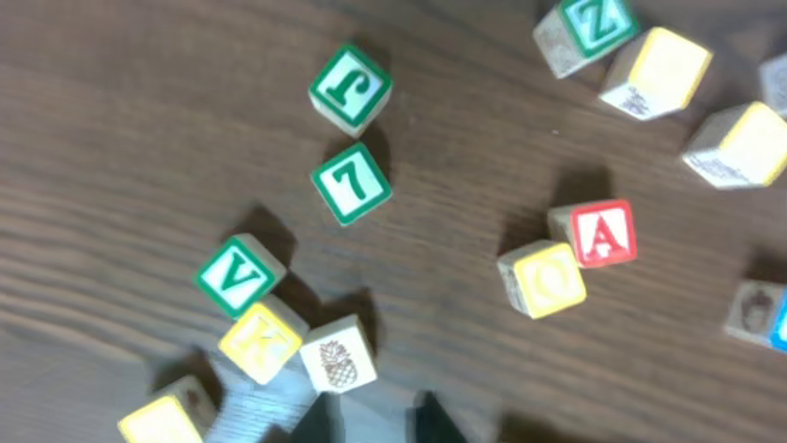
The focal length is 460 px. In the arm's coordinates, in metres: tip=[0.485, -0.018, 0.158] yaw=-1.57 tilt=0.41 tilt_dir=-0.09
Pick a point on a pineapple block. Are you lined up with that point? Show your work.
Pineapple block: at (336, 353)
Where the gripper would land: (356, 303)
Gap right in the picture ≈ -0.010 m
Gap up in the picture ≈ -0.020 m
Picture right, in the arm's axes = (cos(yaw), sin(yaw)) = (cos(-1.57), sin(-1.57)) = (0.001, -1.000)
Picture up, in the arm's axes = (-sin(yaw), cos(yaw)) = (1.000, 0.001)
Move = gap right × picture right + gap up × picture up = -0.010 × (0.001, -1.000) + (-0.020) × (1.000, 0.001) = (-0.020, 0.010) m
Goal = tip + move = (0.485, -0.018) + (-0.020, 0.010) = (0.465, -0.008) m
Length of the move = √((-0.020)² + 0.010²) = 0.022 m
Lined up (within 0.02 m)? 0.022 ≥ 0.02, so no
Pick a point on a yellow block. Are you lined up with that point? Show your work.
Yellow block: at (546, 270)
Where the gripper would land: (356, 303)
Gap right in the picture ≈ 0.092 m
Gap up in the picture ≈ 0.021 m
Picture right, in the arm's axes = (cos(yaw), sin(yaw)) = (cos(-1.57), sin(-1.57)) = (0.001, -1.000)
Picture up, in the arm's axes = (-sin(yaw), cos(yaw)) = (1.000, 0.001)
Move = gap right × picture right + gap up × picture up = 0.092 × (0.001, -1.000) + 0.021 × (1.000, 0.001) = (0.021, -0.092) m
Goal = tip + move = (0.485, -0.018) + (0.021, -0.092) = (0.506, -0.110) m
Length of the move = √(0.021² + (-0.092)²) = 0.094 m
Lined up (within 0.02 m)? 0.094 ≥ 0.02, so no
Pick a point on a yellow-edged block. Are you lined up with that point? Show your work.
Yellow-edged block: at (264, 337)
Where the gripper would land: (356, 303)
Gap right in the picture ≈ -0.045 m
Gap up in the picture ≈ -0.013 m
Picture right, in the arm's axes = (cos(yaw), sin(yaw)) = (cos(-1.57), sin(-1.57)) = (0.001, -1.000)
Picture up, in the arm's axes = (-sin(yaw), cos(yaw)) = (1.000, 0.001)
Move = gap right × picture right + gap up × picture up = -0.045 × (0.001, -1.000) + (-0.013) × (1.000, 0.001) = (-0.013, 0.045) m
Goal = tip + move = (0.485, -0.018) + (-0.013, 0.045) = (0.472, 0.027) m
Length of the move = √((-0.013)² + 0.045²) = 0.047 m
Lined up (within 0.02 m)? 0.047 ≥ 0.02, so no
